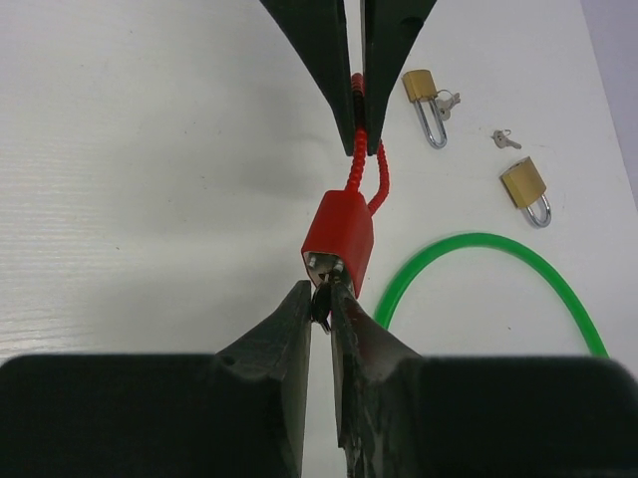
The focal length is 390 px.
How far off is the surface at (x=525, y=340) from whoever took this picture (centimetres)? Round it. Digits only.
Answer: 36
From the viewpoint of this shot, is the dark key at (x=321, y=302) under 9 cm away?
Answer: no
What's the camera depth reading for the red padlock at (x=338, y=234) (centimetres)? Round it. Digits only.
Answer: 14
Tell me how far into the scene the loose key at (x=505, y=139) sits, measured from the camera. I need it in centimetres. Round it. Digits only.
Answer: 41
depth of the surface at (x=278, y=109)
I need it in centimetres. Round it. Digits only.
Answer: 29
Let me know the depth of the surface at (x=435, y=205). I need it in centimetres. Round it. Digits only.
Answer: 34
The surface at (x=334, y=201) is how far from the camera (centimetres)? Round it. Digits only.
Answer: 15
